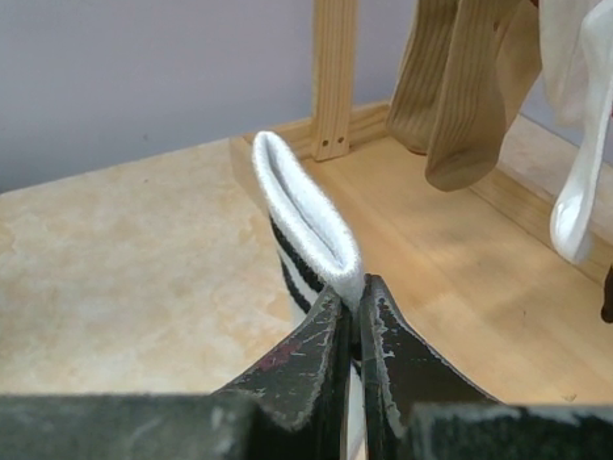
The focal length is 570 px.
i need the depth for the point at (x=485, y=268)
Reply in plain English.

The point at (x=485, y=268) has a depth from the camera of 53.5cm.

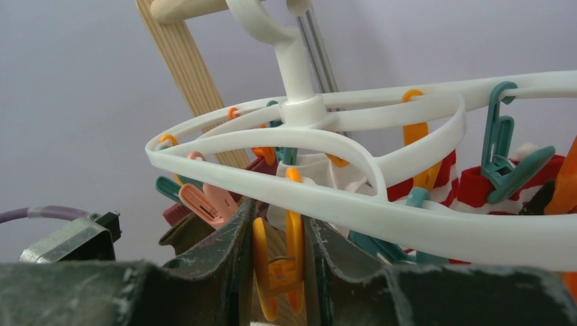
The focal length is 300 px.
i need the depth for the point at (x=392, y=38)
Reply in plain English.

The point at (x=392, y=38) has a depth from the camera of 50.8cm.

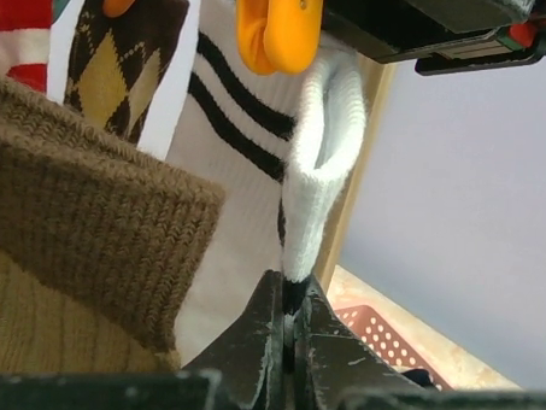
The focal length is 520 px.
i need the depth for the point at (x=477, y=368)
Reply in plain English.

The point at (x=477, y=368) has a depth from the camera of 75.0cm.

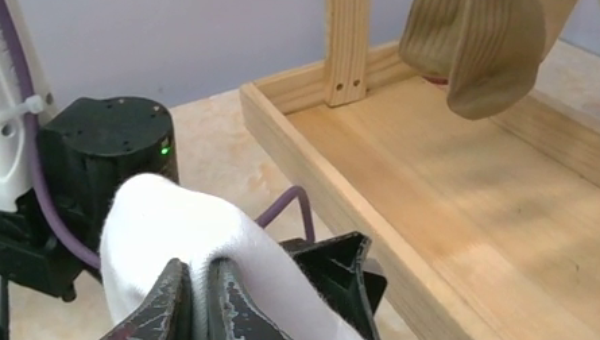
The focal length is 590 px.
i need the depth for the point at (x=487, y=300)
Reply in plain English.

The point at (x=487, y=300) has a depth from the camera of 43.9cm.

